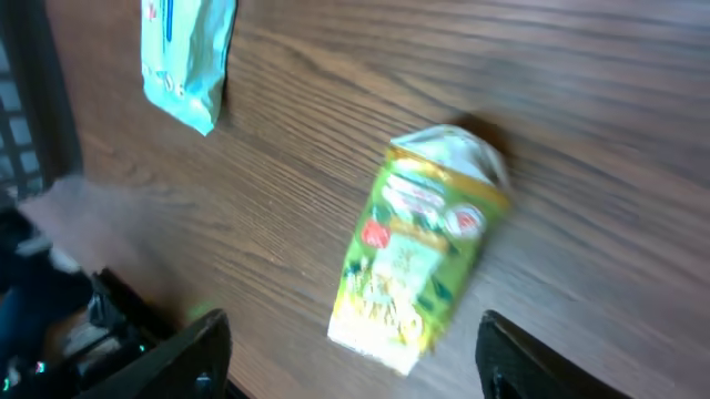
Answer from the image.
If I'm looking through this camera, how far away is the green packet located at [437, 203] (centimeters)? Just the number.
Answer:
14.3
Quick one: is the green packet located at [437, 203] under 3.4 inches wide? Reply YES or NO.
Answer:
YES
